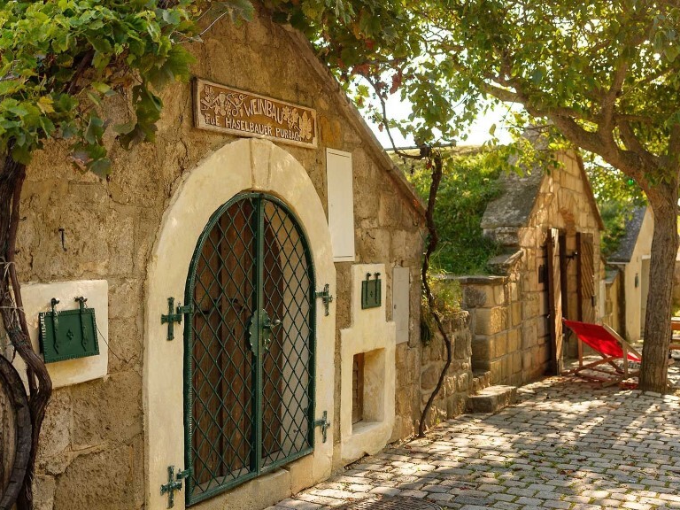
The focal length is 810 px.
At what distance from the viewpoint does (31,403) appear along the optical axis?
11.6 feet

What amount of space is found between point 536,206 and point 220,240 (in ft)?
21.7

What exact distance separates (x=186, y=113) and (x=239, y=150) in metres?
0.45

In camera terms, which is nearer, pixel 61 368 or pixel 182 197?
pixel 61 368

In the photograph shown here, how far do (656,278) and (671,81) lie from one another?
257 cm

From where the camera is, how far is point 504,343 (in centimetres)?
979

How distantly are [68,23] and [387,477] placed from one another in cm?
393

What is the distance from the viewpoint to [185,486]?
15.2 ft

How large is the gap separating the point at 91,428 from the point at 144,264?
883mm

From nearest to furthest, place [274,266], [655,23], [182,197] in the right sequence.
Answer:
[182,197], [274,266], [655,23]

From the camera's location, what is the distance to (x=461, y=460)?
21.3 ft

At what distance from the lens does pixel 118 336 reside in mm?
4197

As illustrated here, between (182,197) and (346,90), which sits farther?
(346,90)

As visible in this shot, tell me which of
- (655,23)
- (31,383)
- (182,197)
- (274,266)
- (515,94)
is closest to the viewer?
(31,383)

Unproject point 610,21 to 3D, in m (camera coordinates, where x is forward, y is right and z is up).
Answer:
(7.98, 2.68, 2.31)

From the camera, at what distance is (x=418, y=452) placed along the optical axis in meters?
6.70

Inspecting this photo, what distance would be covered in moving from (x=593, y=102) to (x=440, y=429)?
4704 mm

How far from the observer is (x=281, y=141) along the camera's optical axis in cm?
541

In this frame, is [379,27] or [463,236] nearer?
[379,27]

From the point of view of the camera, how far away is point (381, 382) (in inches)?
264

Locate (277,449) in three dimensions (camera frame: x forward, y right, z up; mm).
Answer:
(5735, -436, -1363)

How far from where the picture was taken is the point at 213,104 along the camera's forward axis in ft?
15.8

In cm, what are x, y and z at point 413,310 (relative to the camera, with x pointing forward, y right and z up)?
(720, 65, -49)
